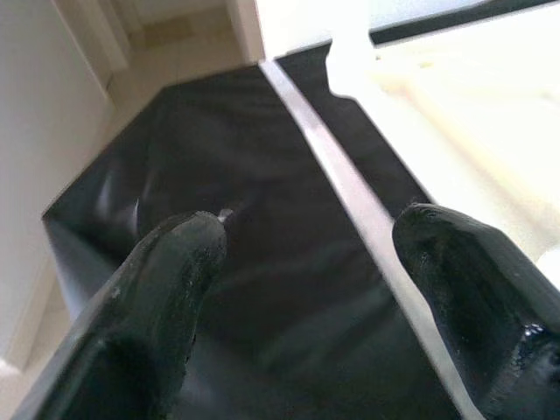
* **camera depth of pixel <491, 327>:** 0.064 meters.
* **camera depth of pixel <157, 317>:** 0.061 meters.
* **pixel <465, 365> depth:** 0.072 meters.
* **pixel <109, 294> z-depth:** 0.062 meters.
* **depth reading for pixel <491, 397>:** 0.065 meters.
